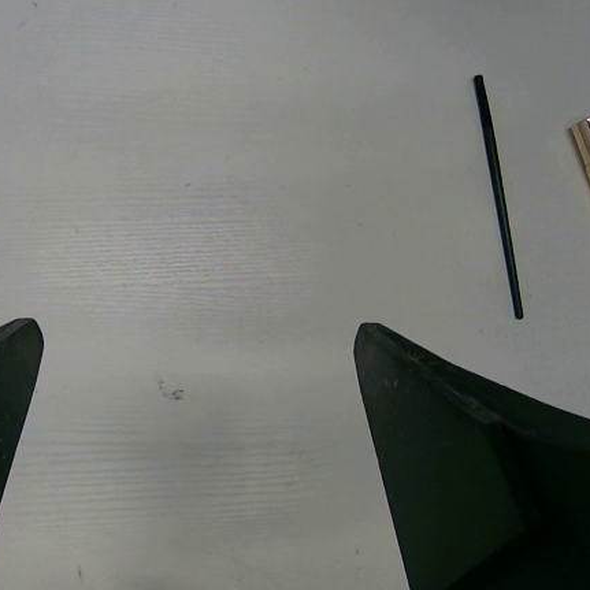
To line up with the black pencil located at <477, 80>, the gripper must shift right.
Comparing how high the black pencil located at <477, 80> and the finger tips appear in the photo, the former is higher.
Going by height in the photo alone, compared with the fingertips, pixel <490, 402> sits lower.
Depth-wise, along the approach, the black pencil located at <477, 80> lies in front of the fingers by 24.1 cm.
